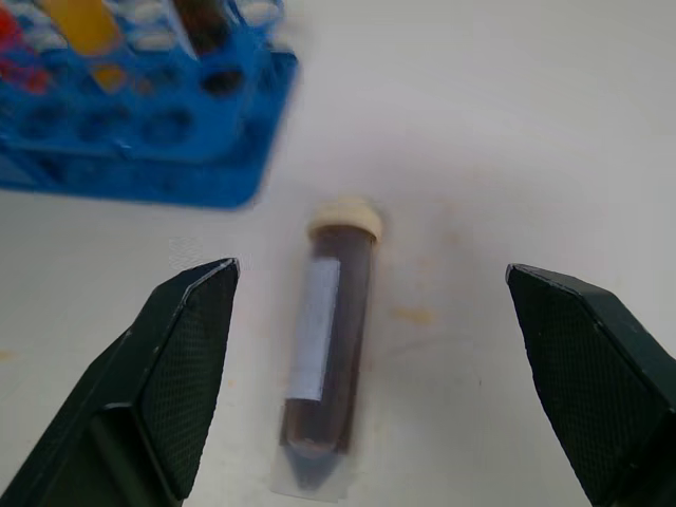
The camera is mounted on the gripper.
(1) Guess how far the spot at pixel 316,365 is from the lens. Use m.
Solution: ~0.159m.
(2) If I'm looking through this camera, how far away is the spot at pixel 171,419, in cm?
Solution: ~6.4cm.
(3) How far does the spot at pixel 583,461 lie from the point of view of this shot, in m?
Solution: ~0.071m.
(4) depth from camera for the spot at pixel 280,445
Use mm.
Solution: ~167mm.
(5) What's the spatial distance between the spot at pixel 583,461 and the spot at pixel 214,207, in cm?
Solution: ~20.3cm.
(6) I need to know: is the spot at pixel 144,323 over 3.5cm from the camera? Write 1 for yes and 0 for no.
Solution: 1
